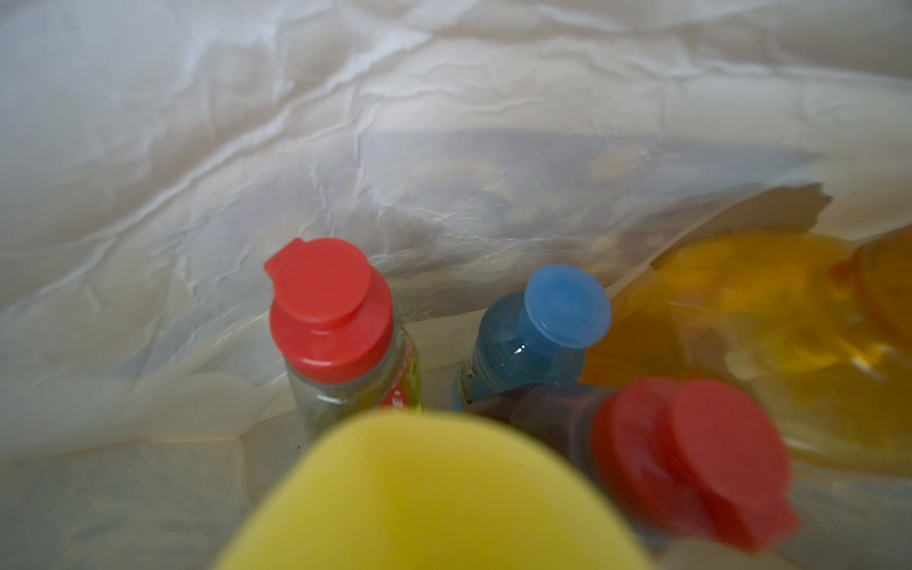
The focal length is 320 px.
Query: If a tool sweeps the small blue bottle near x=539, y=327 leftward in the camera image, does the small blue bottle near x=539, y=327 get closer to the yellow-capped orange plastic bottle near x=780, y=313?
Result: No.
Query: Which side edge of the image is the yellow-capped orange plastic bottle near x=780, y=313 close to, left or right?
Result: Right.
